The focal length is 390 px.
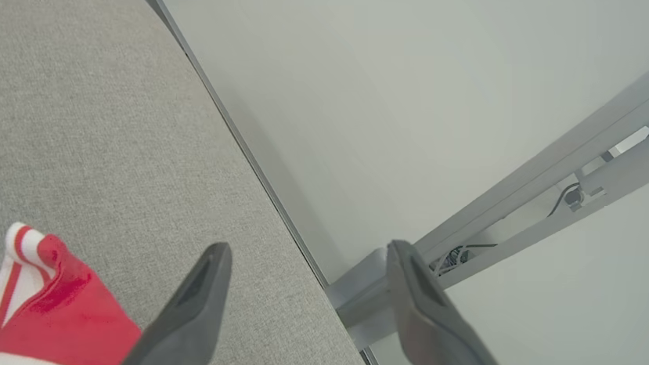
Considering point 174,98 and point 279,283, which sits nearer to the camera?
point 279,283

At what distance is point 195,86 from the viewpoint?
36.2 cm

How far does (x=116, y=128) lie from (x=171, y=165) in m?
0.048

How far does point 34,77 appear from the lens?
10.95 inches

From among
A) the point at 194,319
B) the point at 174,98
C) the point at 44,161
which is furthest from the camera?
the point at 174,98

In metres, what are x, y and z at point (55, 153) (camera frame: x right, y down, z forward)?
(-0.178, -0.019, 0.247)

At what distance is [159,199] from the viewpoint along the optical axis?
0.266 m

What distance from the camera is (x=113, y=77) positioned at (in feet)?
1.039

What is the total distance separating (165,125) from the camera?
0.313 meters

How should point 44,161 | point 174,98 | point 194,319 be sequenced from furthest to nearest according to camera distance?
point 174,98, point 44,161, point 194,319

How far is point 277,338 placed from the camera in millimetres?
249

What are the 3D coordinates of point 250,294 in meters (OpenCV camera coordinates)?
(-0.052, 0.077, 0.259)

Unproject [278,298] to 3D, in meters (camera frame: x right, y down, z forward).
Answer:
(-0.033, 0.082, 0.269)

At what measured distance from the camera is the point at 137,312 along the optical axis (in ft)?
0.689

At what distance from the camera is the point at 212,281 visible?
8.7cm

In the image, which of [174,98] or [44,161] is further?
[174,98]

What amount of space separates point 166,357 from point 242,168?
0.883ft

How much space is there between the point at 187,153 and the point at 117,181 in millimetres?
62

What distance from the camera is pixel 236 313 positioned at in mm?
243

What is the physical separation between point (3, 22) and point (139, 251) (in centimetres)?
22.8

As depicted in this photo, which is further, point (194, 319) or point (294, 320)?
point (294, 320)

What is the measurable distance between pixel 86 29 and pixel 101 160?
15.2 cm

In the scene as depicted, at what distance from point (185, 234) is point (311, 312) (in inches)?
4.20
